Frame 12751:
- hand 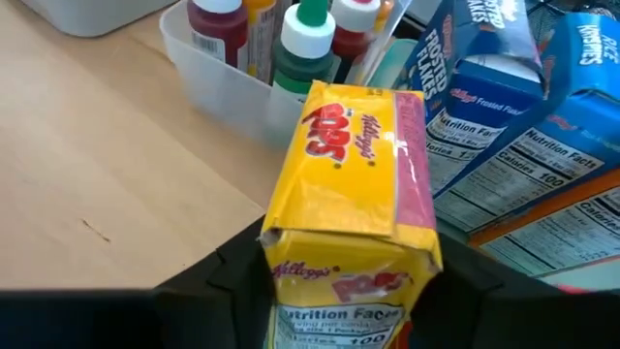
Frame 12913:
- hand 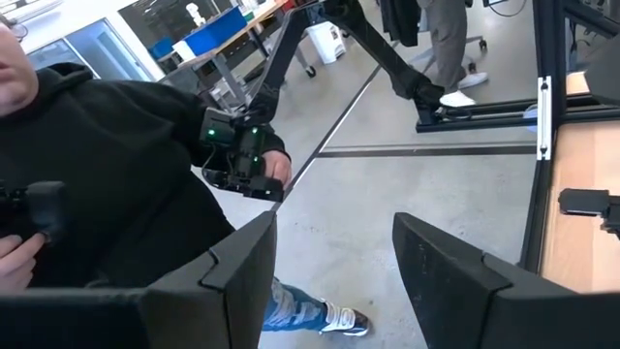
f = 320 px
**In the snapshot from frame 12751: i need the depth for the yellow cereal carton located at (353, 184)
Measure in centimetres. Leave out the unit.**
7.6

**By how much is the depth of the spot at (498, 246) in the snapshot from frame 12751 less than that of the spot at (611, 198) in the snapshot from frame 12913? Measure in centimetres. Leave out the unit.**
6.8

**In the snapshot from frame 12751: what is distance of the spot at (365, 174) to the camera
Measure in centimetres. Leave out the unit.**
7.8

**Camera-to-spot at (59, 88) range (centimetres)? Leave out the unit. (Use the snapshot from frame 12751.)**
22.5

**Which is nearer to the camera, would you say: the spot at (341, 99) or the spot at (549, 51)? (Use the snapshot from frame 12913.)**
spot at (549, 51)

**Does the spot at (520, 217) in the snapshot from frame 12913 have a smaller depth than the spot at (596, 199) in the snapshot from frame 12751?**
no

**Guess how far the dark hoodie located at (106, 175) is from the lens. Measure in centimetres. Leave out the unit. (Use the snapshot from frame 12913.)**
42.9

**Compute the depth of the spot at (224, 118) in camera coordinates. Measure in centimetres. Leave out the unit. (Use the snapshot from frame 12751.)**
22.6

